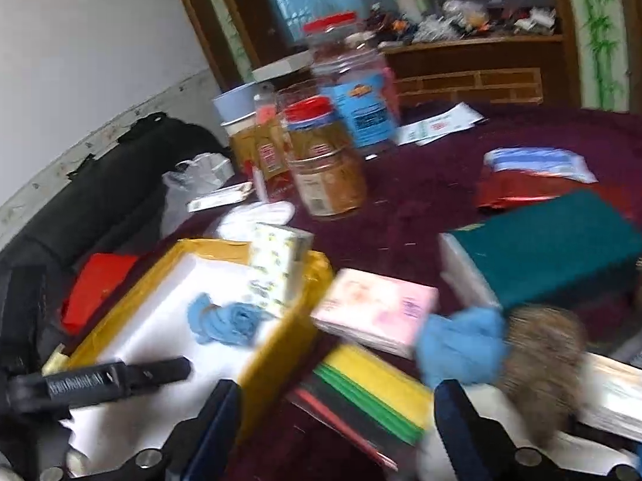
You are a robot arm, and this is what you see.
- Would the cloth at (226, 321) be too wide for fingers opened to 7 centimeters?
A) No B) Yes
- A)
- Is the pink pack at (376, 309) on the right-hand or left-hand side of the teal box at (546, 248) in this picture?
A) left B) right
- A)
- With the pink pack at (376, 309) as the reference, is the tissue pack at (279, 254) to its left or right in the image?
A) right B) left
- B)
